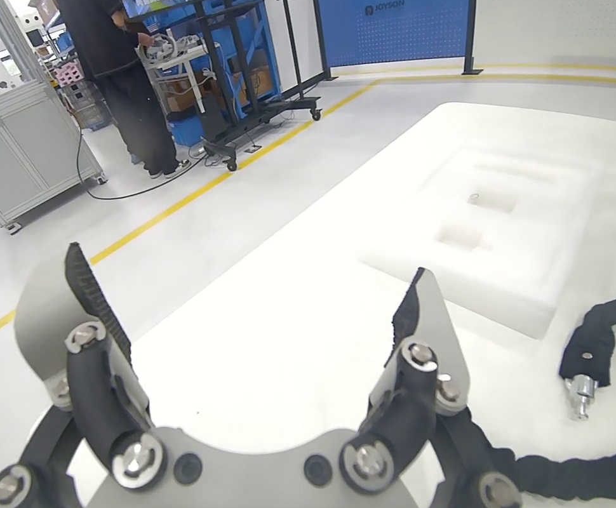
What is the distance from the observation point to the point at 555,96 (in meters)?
2.272

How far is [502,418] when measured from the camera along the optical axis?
0.263m

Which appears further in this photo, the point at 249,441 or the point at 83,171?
the point at 83,171

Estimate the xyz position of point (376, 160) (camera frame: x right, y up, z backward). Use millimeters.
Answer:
(130, 181, -615)

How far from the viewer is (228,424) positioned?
0.273 meters

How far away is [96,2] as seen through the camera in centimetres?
161.6

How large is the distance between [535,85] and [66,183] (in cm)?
390.0

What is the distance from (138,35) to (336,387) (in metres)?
2.703

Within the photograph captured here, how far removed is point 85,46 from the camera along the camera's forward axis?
67.98 inches

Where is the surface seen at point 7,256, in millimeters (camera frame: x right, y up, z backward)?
(-2203, -19, -1850)

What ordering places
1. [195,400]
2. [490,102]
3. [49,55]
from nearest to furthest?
[195,400] → [490,102] → [49,55]

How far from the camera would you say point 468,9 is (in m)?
2.614

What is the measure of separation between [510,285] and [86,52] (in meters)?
2.580

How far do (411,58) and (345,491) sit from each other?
377.8 cm

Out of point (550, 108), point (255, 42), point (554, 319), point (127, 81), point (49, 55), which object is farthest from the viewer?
point (49, 55)

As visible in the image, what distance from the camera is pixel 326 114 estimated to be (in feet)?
9.231

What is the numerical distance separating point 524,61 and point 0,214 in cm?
448.5

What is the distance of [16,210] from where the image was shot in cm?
207.5

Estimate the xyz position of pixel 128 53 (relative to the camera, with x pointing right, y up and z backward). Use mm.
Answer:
(-1207, 1379, -1862)

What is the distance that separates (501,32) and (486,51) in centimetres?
17.8

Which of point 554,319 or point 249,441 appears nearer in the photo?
point 249,441

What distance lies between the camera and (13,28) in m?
1.799
